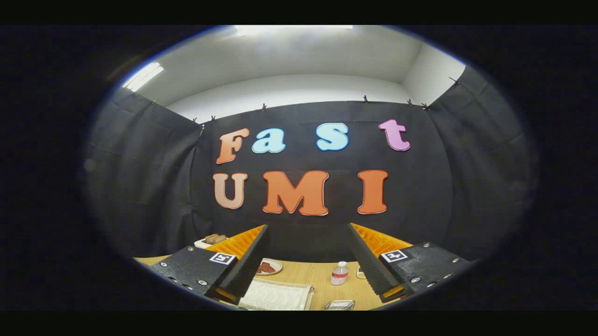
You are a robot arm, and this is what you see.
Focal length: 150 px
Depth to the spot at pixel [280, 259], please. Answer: around 75.2 centimetres
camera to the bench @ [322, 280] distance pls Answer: around 52.7 centimetres
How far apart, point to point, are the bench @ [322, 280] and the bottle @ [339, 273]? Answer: around 14.6 centimetres
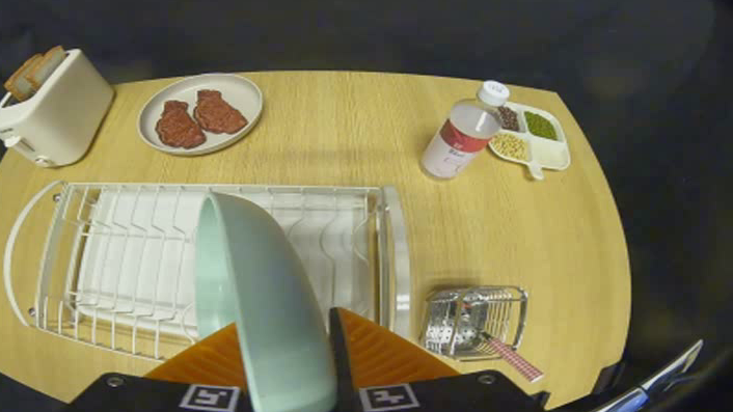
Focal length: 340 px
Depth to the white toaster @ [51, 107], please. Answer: around 28.7 centimetres
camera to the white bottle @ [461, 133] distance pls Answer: around 34.8 centimetres
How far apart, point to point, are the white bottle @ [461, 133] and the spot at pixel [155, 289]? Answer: around 40.3 centimetres
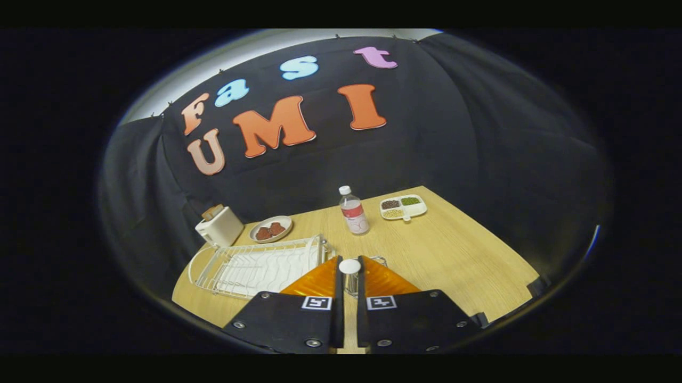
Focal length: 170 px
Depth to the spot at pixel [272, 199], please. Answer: around 81.8 centimetres
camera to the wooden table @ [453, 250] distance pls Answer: around 34.9 centimetres
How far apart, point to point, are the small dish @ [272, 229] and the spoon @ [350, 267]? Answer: around 60.4 centimetres
